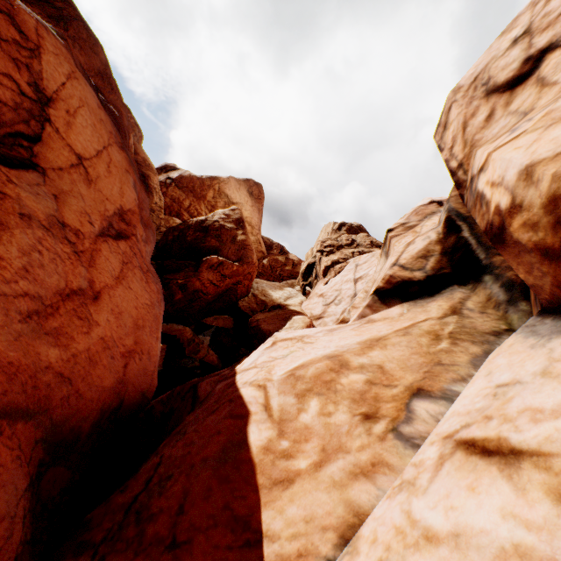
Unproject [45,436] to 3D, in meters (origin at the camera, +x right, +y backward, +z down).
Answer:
(-4.96, -5.91, 3.28)

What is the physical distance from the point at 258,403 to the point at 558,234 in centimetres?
548

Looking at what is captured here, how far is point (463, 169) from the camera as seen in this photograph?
727 centimetres

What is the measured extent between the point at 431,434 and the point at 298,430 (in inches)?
90.7

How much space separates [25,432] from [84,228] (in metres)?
5.16

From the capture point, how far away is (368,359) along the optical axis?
612cm

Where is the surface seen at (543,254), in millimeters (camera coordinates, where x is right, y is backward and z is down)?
(3512, -3740, -345)

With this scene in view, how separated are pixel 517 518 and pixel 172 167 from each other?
4878cm

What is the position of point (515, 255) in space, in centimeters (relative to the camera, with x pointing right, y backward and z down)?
(354, -421, -38)

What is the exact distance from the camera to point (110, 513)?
533 cm

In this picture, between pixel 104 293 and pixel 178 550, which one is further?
pixel 104 293

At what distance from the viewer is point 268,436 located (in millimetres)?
5184

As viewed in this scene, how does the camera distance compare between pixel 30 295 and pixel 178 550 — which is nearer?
pixel 178 550

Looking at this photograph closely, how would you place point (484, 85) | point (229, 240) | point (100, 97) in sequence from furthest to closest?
point (229, 240)
point (100, 97)
point (484, 85)

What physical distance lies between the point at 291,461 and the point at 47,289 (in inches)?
243

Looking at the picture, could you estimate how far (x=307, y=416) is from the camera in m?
5.34

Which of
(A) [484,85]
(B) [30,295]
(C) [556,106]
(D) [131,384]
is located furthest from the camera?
(D) [131,384]

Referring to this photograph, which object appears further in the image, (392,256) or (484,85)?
(392,256)

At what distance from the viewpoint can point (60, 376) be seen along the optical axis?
6297 millimetres

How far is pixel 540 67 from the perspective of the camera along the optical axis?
587 cm

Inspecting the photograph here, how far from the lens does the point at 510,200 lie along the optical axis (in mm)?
4164

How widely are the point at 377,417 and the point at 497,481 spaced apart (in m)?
2.66

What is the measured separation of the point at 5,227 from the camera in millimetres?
5594
